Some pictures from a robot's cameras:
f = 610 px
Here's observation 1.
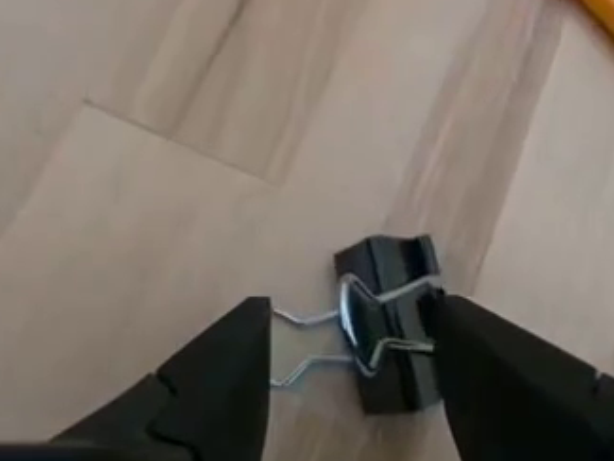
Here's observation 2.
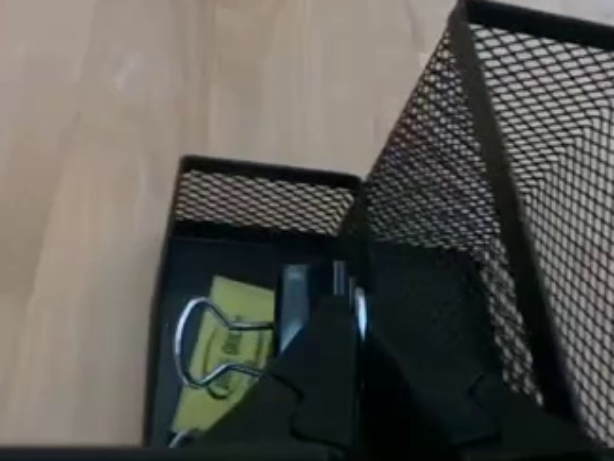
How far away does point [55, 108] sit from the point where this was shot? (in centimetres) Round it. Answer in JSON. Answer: {"answer_cm": 20}
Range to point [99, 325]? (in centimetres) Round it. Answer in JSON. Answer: {"answer_cm": 17}
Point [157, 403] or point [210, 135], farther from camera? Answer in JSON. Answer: {"answer": "point [210, 135]"}
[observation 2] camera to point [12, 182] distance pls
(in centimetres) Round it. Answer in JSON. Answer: {"answer_cm": 18}
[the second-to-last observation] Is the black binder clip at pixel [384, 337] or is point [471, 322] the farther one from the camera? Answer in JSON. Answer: {"answer": "black binder clip at pixel [384, 337]"}
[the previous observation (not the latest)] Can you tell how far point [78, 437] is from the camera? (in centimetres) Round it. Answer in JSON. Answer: {"answer_cm": 6}
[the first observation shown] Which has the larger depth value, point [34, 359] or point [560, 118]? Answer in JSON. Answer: {"answer": "point [560, 118]"}
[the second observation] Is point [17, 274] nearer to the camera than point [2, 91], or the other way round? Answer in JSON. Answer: {"answer": "point [17, 274]"}
